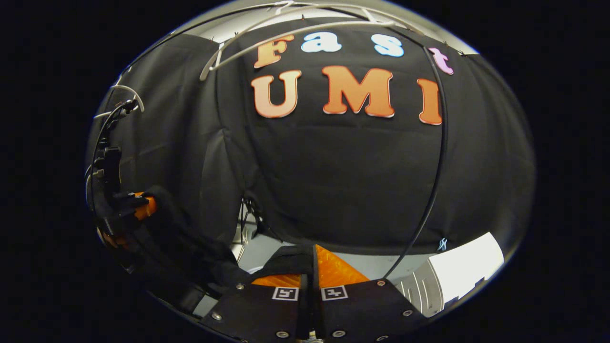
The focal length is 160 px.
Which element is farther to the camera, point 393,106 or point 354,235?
point 354,235

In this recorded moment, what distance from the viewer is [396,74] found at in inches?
20.83

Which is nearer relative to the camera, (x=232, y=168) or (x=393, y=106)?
(x=393, y=106)

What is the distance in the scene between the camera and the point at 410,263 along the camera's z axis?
0.695 metres

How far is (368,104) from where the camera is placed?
66.0cm

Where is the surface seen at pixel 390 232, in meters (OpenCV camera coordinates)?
(0.530, 0.411, 0.793)

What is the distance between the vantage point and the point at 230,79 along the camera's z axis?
794mm

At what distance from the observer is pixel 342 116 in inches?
28.48

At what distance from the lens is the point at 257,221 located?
3.304 feet

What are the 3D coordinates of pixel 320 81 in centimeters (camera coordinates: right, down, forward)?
(7.9, -57.8, 68.3)

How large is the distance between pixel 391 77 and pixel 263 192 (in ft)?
3.740

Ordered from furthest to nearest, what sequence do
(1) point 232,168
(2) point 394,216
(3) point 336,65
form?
(1) point 232,168
(2) point 394,216
(3) point 336,65

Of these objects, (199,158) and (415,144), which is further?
(199,158)

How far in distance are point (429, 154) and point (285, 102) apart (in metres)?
0.874

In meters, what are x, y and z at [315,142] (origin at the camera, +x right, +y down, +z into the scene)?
(0.050, -0.205, 0.814)

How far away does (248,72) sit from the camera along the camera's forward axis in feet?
2.556

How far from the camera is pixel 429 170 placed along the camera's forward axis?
0.637 metres

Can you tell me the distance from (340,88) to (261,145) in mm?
614

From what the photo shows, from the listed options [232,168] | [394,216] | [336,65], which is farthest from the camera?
[232,168]

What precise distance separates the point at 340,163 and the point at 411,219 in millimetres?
597

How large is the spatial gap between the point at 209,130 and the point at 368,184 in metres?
1.075

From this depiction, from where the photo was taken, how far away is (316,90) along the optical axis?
0.712 meters

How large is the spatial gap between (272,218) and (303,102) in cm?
88.3
